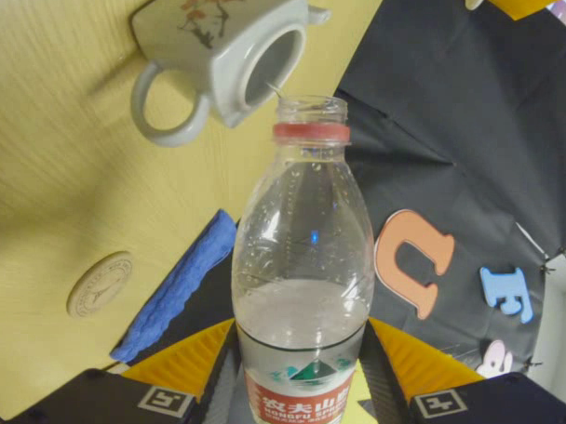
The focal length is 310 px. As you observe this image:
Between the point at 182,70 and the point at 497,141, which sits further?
the point at 497,141

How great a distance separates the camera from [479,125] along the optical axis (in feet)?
2.821

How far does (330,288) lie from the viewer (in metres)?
0.102

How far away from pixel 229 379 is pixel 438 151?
1.204m

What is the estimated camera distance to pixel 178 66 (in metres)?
0.086

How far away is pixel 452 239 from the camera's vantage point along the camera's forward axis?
0.917m

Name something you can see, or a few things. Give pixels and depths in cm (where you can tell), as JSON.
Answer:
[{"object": "water bottle", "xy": [303, 259]}, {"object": "wooden table", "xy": [15, 156]}, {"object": "round coaster", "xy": [99, 283]}, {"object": "folded blue cloth", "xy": [172, 287]}, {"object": "white teapot", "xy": [221, 44], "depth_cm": 7.4}]

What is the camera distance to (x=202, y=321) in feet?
1.931

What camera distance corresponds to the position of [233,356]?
0.116 meters

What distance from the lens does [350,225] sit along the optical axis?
0.105 metres

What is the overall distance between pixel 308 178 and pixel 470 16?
106.2 centimetres

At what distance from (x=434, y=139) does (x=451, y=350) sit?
885 mm

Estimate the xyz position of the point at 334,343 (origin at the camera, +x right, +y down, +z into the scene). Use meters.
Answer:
(0.019, 0.059, 0.105)

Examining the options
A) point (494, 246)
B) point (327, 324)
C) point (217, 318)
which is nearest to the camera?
point (327, 324)

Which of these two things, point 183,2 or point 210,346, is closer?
point 183,2

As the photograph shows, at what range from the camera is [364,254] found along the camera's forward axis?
0.108 m

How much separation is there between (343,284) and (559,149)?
4.040 feet

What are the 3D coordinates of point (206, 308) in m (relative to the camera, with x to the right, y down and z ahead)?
(-0.168, 0.238, 0.603)
